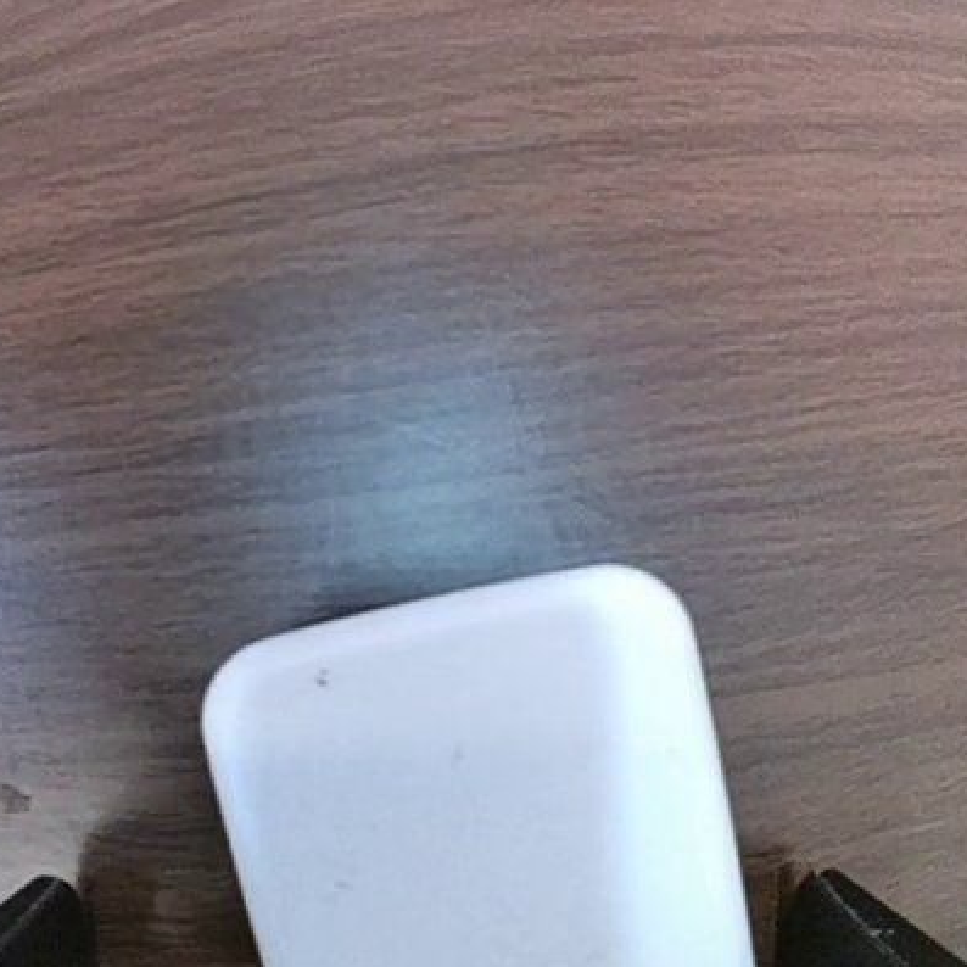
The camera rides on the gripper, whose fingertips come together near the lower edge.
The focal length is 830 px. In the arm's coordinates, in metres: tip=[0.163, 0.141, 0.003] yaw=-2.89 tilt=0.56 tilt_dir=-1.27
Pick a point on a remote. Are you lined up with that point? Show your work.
Remote: at (485, 856)
Spot straight below the gripper: (436, 939)
Gap right in the image ~ 0.006 m
Gap up in the image ~ 0.016 m
Image right, in the arm's axes = (cos(yaw), sin(yaw)) = (cos(-2.89), sin(-2.89)) = (-0.969, -0.249)
Image up, in the arm's axes = (-sin(yaw), cos(yaw)) = (0.249, -0.969)
Move = gap right * image right + gap up * image up = 0.006 * (-0.969, -0.249) + 0.016 * (0.249, -0.969) = (-0.002, -0.017) m
Target = tip + move = (0.163, 0.141) + (-0.002, -0.017) = (0.161, 0.124) m
Length of the move = sqrt((-0.002)**2 + (-0.017)**2) = 0.017 m
Lined up (within 0.02 m)? 0.017 < 0.02, so yes
